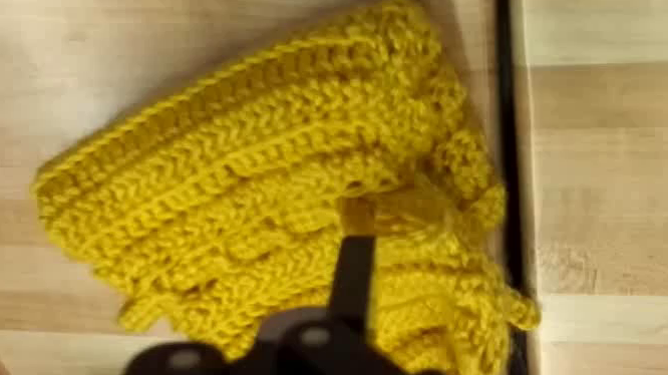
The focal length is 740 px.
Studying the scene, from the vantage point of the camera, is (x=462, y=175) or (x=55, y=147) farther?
(x=55, y=147)

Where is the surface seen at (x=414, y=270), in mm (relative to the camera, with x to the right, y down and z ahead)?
(30, 31, 274)

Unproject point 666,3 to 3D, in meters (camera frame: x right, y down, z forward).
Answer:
(0.117, -0.066, 0.247)

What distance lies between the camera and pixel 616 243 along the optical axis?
0.969 ft

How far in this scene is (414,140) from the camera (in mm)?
256

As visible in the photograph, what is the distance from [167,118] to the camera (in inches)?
11.60

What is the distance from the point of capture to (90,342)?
1.363 ft

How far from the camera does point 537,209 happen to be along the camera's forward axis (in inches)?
11.84

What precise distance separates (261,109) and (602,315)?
174 millimetres

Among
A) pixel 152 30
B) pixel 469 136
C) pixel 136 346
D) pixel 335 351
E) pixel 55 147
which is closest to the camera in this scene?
pixel 335 351

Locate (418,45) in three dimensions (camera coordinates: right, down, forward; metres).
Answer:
(0.030, -0.050, 0.255)

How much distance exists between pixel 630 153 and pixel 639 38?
0.047m

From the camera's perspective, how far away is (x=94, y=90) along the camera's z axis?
336mm

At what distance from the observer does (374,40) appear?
0.247 metres

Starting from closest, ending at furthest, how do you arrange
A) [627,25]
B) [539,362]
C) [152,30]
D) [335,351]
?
[335,351], [627,25], [152,30], [539,362]

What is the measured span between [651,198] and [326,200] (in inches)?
5.14

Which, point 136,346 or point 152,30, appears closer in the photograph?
point 152,30

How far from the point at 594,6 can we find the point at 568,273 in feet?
0.384

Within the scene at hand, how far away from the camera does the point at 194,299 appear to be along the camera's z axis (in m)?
0.321

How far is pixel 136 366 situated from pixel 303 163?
6.21 inches

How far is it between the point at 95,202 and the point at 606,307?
0.712 ft

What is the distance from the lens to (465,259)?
260 mm

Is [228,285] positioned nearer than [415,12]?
No
